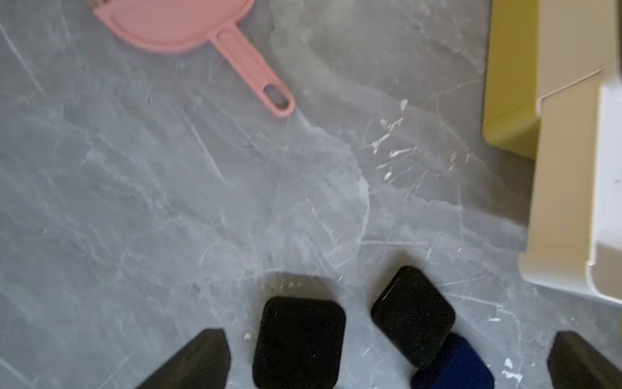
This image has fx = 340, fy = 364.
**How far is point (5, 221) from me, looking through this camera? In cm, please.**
25.1 cm

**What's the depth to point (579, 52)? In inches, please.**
8.6 in

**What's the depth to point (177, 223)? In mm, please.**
268 mm

